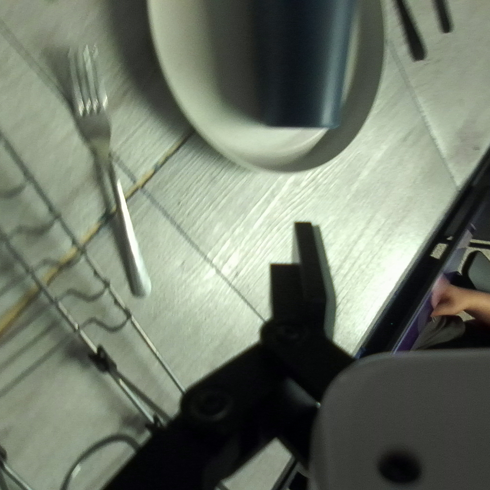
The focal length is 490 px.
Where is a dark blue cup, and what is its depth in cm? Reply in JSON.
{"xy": [296, 61], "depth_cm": 36.0}
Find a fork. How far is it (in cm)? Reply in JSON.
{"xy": [109, 183], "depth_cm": 34.9}
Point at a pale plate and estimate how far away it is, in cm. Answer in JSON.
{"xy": [188, 81], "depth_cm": 36.7}
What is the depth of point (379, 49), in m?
0.469
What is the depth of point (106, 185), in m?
0.349
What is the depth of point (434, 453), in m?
0.066
